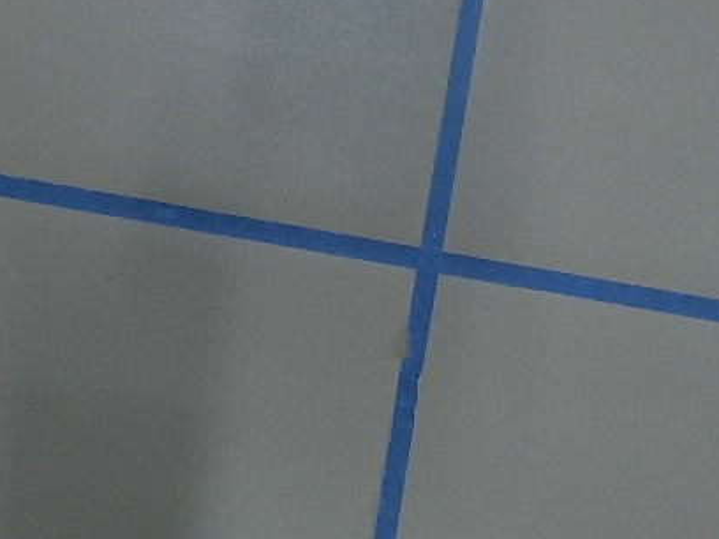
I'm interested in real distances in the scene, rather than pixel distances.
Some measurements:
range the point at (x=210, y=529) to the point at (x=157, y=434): 5cm.
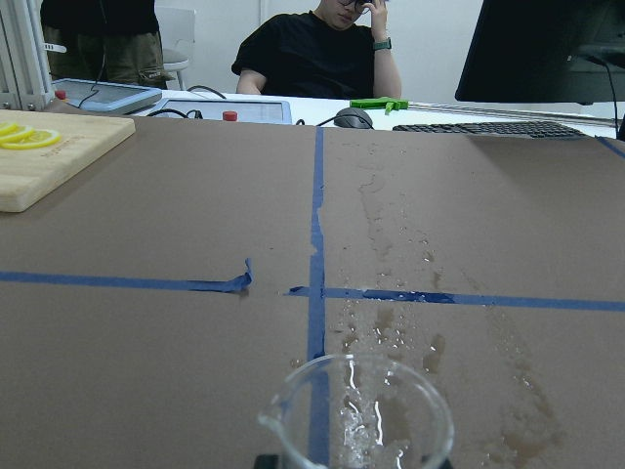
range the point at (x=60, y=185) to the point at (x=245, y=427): 32cm.
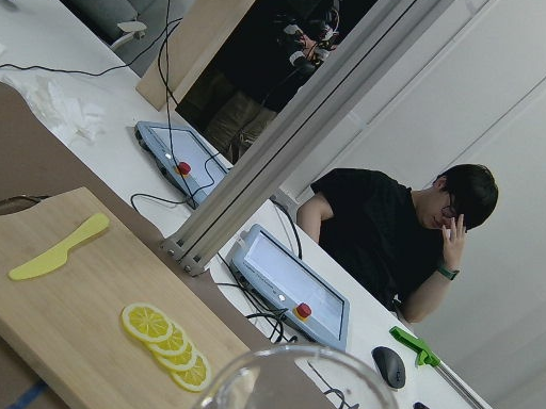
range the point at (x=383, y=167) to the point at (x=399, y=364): 152cm.
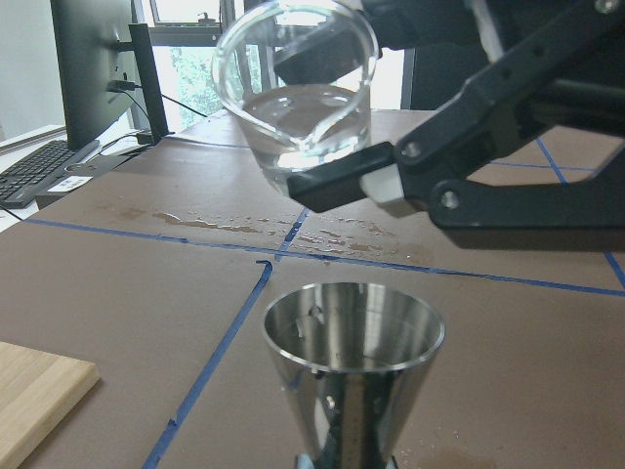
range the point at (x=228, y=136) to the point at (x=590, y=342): 83cm.
